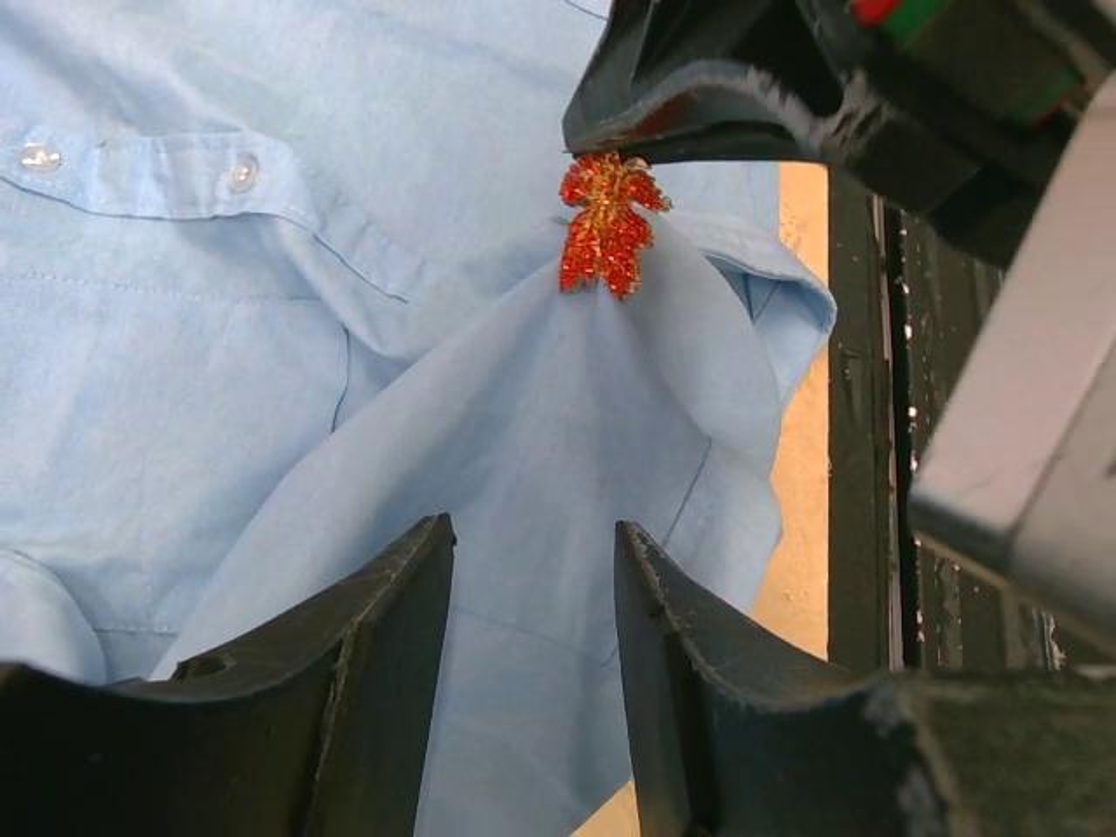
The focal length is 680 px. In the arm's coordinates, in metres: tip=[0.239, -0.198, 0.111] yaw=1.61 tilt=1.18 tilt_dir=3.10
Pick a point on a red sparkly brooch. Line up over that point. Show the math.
Red sparkly brooch: at (605, 239)
Spot straight below the gripper: (499, 567)
Offset right in the picture ≈ 0.019 m
Offset up in the picture ≈ 0.079 m
Picture right, in the arm's axes = (cos(yaw), sin(yaw)) = (cos(1.61), sin(1.61)) = (-0.039, 0.999)
Picture up, in the arm's axes = (-sin(yaw), cos(yaw)) = (-0.999, -0.039)
Move = offset right * picture right + offset up * picture up = 0.019 * (-0.039, 0.999) + 0.079 * (-0.999, -0.039) = (-0.080, 0.016) m
Target = tip + move = (0.239, -0.198) + (-0.080, 0.016) = (0.159, -0.182) m
Distance to move = sqrt((-0.080)^2 + 0.016^2) = 0.082 m
Lined up before the move (within 0.02 m)? 0.082 >= 0.02, so no
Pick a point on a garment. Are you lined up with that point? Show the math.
Garment: at (292, 339)
Spot straight below the gripper: (499, 567)
Offset right in the picture ≈ -0.073 m
Offset up in the picture ≈ 0.082 m
Picture right, in the arm's axes = (cos(yaw), sin(yaw)) = (cos(1.61), sin(1.61)) = (-0.039, 0.999)
Picture up, in the arm's axes = (-sin(yaw), cos(yaw)) = (-0.999, -0.039)
Move = offset right * picture right + offset up * picture up = -0.073 * (-0.039, 0.999) + 0.082 * (-0.999, -0.039) = (-0.079, -0.076) m
Target = tip + move = (0.239, -0.198) + (-0.079, -0.076) = (0.160, -0.274) m
Distance to move = sqrt((-0.079)^2 + (-0.076)^2) = 0.110 m
Lined up (within 0.02 m)? 0.110 >= 0.02, so no
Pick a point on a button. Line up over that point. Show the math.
Button: at (37, 157)
Spot straight below the gripper: (499, 567)
Offset right in the picture ≈ -0.167 m
Offset up in the picture ≈ 0.142 m
Picture right, in the arm's axes = (cos(yaw), sin(yaw)) = (cos(1.61), sin(1.61)) = (-0.039, 0.999)
Picture up, in the arm's axes = (-sin(yaw), cos(yaw)) = (-0.999, -0.039)
Move = offset right * picture right + offset up * picture up = -0.167 * (-0.039, 0.999) + 0.142 * (-0.999, -0.039) = (-0.135, -0.172) m
Target = tip + move = (0.239, -0.198) + (-0.135, -0.172) = (0.104, -0.370) m
Distance to move = sqrt((-0.135)^2 + (-0.172)^2) = 0.219 m
Lined up before the move (within 0.02 m)? 0.219 >= 0.02, so no
